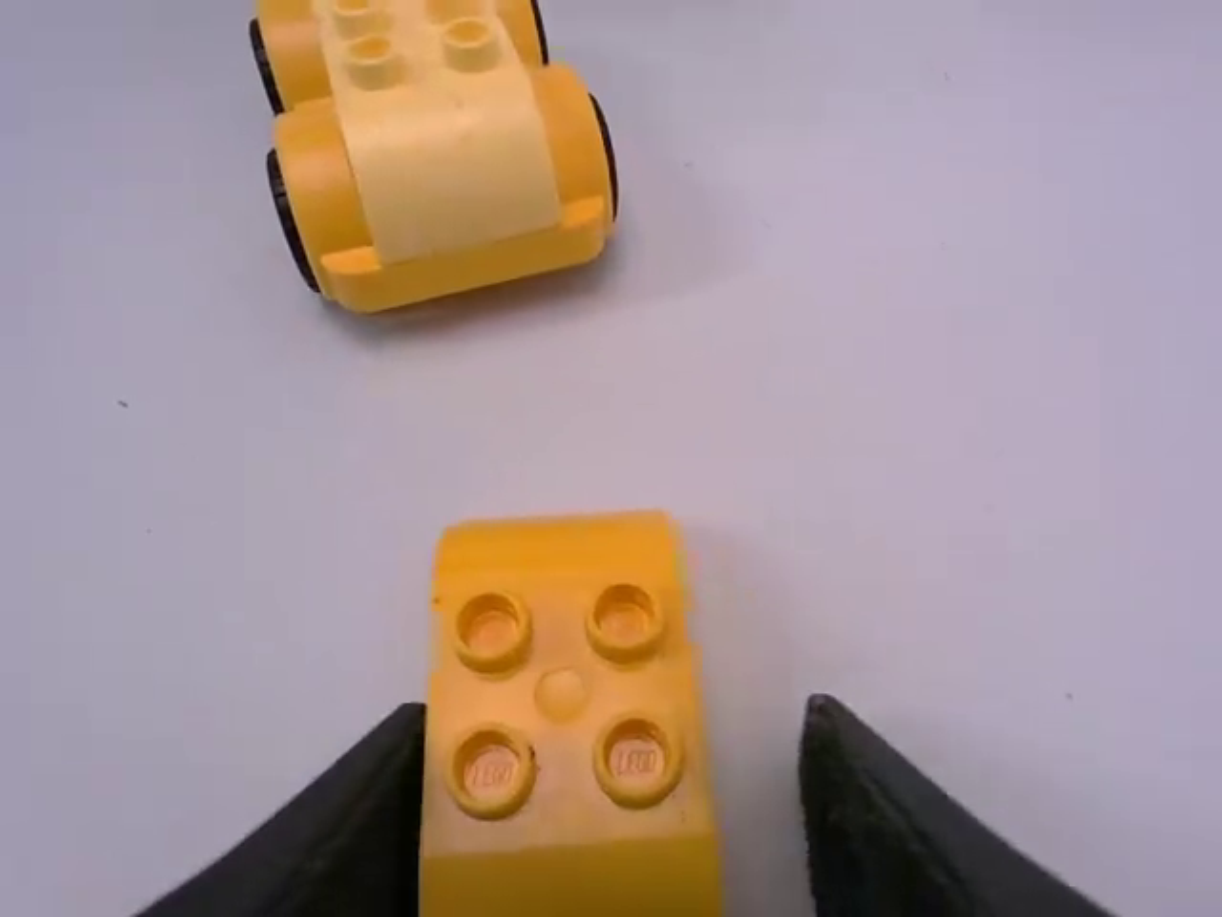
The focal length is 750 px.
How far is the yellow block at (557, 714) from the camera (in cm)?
8.5
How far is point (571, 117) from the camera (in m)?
0.13
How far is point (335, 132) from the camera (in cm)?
12.1
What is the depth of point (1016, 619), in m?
0.12
